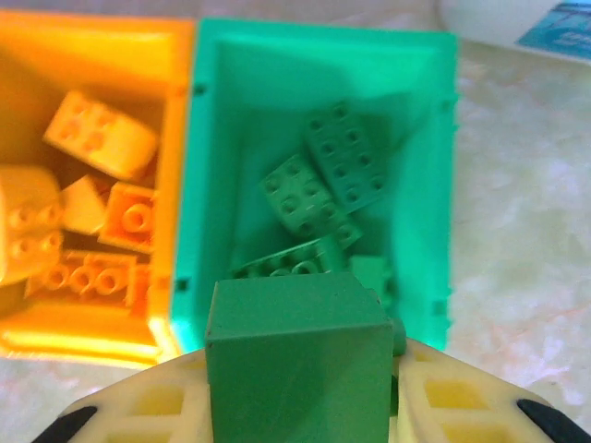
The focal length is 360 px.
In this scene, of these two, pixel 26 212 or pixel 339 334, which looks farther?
pixel 26 212

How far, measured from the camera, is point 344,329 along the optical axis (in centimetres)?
6.6

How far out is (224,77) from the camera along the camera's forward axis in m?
0.182

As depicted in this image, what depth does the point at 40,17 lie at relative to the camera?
0.563 feet

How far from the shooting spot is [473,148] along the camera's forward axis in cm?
23.6

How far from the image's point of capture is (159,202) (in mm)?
163

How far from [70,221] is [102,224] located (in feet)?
0.064

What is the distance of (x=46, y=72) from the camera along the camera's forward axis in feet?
0.678

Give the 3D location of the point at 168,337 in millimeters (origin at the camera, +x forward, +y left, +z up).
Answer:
(169, 61, -54)

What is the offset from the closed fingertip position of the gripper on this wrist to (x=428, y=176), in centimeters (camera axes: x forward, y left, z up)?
(6.9, -5.7, 5.7)

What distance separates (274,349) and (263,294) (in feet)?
0.055

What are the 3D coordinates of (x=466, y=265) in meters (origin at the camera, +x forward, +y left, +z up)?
(0.232, -0.109, -0.028)

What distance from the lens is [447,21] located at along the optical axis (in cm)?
23.0

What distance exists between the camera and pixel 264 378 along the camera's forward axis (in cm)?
6.6

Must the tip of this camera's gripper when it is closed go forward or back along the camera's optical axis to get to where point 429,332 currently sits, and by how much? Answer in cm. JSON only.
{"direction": "forward", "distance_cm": 6.1}

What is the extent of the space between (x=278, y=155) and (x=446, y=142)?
0.112m

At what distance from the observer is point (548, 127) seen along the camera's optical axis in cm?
23.5

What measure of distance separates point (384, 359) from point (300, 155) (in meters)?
0.184

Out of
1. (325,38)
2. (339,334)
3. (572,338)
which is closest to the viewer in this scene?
(339,334)

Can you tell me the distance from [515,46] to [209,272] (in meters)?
0.234

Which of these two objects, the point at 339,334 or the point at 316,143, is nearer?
the point at 339,334

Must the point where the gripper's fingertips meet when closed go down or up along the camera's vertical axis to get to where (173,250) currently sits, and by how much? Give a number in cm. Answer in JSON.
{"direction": "up", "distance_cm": 2.4}

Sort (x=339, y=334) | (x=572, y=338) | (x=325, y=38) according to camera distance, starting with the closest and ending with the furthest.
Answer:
(x=339, y=334)
(x=325, y=38)
(x=572, y=338)

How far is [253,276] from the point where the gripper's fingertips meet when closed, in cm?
11.8

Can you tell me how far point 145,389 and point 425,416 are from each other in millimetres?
52

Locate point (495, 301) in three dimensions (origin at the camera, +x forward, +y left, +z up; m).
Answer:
(0.230, -0.127, -0.051)
